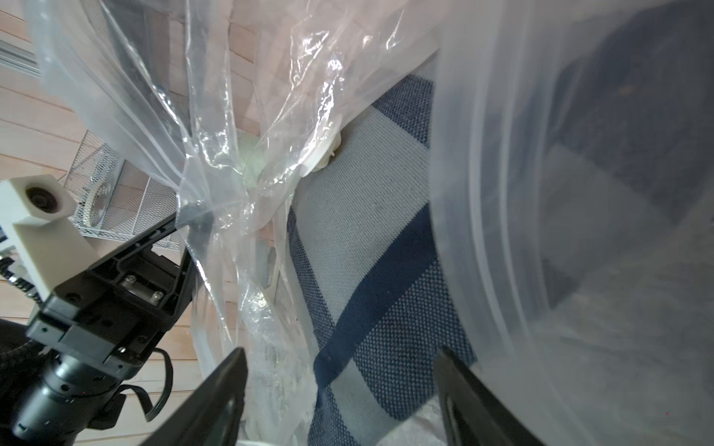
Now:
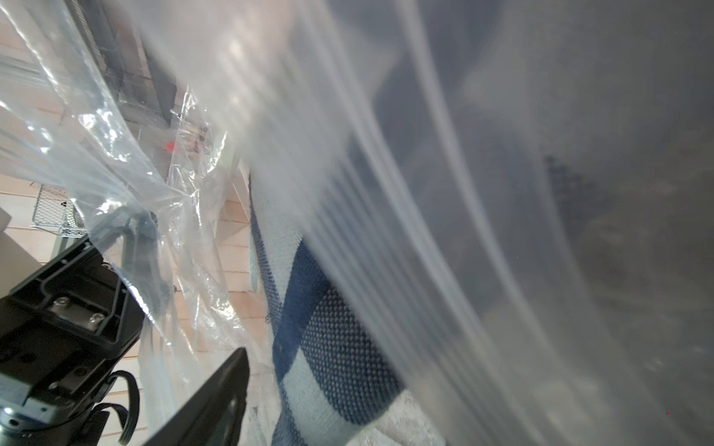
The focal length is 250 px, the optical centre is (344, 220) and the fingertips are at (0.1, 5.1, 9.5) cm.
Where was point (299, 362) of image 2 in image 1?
[350, 370]
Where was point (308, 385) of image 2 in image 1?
[357, 389]
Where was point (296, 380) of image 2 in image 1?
[345, 384]
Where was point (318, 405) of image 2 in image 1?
[367, 404]
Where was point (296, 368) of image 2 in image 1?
[345, 375]
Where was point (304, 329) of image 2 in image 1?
[358, 344]
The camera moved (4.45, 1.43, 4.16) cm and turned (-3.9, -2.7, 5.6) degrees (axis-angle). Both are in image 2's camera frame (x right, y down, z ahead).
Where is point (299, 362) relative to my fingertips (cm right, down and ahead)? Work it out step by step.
In image 1: (350, 370)
Lens distortion: small
Without the rotation = (350, 370) rotated by (3.9, 2.7, -5.6) degrees = (375, 346)
Parallax in x = 375 - 299 = 76 px
Pixels from centre = 375 - 344 = 31 px
Depth = (focal length · move right - pixels from centre · move ahead) / parallax = (250 · 4.45 - 31 · 4.16) / 76 = (1112.5 - 128.96) / 76 = 983.54 / 76 = 12.9 cm
Right of the camera ≈ -2.3 cm
Down from the camera ≈ 6.8 cm
From the fingertips = (right, down, depth) - fingertips = (-2.3, 6.8, 12.9) - (0.1, 5.1, 9.5) = (-2.4, 1.7, 3.4) cm
Between the fingers? no
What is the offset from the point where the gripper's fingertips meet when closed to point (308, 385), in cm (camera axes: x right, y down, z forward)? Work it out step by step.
In image 1: (357, 389)
Lens distortion: small
Without the rotation = (357, 389) rotated by (3.9, 2.7, -5.6) degrees = (383, 364)
Parallax in x = 383 - 308 = 75 px
Pixels from centre = 383 - 344 = 39 px
Depth = (focal length · move right - pixels from centre · move ahead) / parallax = (250 · 4.45 - 39 · 4.16) / 75 = (1112.5 - 162.24) / 75 = 950.26 / 75 = 12.7 cm
Right of the camera ≈ -1.8 cm
Down from the camera ≈ 7.9 cm
From the fingertips = (right, down, depth) - fingertips = (-1.8, 7.9, 12.7) - (0.1, 5.1, 9.5) = (-1.9, 2.8, 3.2) cm
Between the fingers? no
